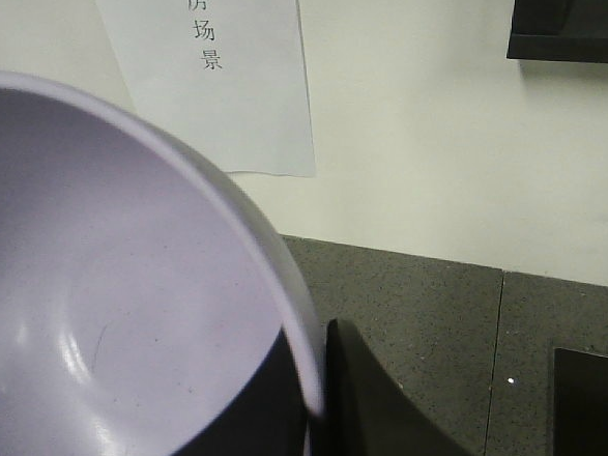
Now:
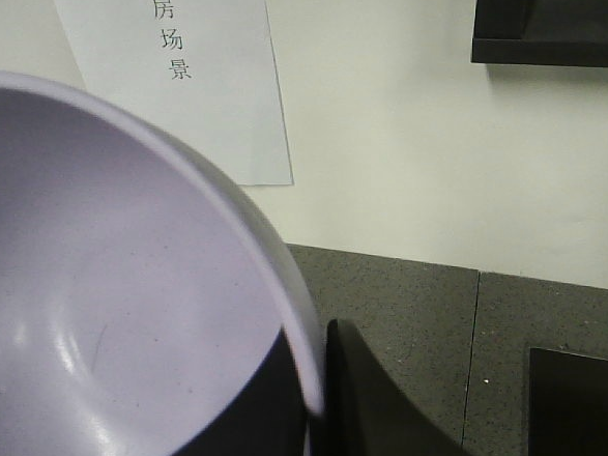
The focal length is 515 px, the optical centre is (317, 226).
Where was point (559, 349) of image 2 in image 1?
[585, 350]
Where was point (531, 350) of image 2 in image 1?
[556, 351]
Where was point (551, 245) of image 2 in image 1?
[578, 245]
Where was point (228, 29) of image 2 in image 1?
[259, 23]
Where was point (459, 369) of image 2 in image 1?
[482, 368]
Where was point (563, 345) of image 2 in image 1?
[589, 346]
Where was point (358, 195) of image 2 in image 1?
[383, 191]
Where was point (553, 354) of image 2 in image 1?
[579, 355]
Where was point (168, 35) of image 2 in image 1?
[201, 26]
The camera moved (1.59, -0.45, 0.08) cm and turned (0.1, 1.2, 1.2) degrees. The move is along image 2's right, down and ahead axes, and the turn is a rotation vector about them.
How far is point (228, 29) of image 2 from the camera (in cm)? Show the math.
Same point in image 1: (259, 23)
Lens distortion: small
Without the rotation = (259, 23) rotated by (-0.1, -1.2, -1.2) degrees = (244, 25)
Disparity in x = 244 - 228 = 16 px
Pixels from centre = 244 - 317 = -73 px
Depth = (focal length · move right - pixels from centre · move ahead) / disparity = (515 · 1.59 - (-73) · 0.08) / 16 = (818.85 - (-5.84)) / 16 = 824.69 / 16 = 51.5 cm
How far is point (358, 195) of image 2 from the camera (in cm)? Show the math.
Same point in image 1: (383, 191)
Lens distortion: small
Without the rotation = (383, 191) rotated by (-0.1, -1.2, -1.2) degrees = (371, 191)
Disparity in x = 371 - 358 = 13 px
Pixels from centre = 371 - 317 = 54 px
Depth = (focal length · move right - pixels from centre · move ahead) / disparity = (515 · 1.59 - 54 · 0.08) / 13 = (818.85 - 4.32) / 13 = 814.53 / 13 = 62.7 cm
